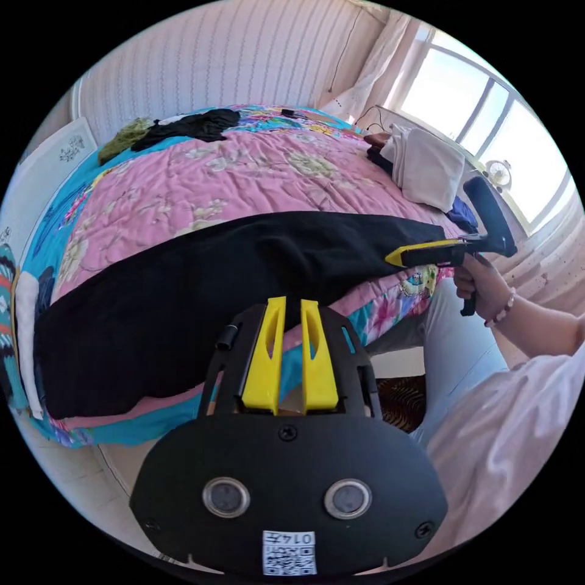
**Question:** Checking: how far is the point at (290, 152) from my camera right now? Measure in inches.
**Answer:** approximately 22.8 in

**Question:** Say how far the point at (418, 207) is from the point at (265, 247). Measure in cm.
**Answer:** approximately 73.5 cm

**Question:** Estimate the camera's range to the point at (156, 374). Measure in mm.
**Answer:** approximately 200 mm

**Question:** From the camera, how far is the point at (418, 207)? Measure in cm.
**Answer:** approximately 59.2 cm

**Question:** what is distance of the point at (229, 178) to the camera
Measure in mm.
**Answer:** approximately 432 mm

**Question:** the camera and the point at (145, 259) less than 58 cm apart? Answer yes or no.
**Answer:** yes

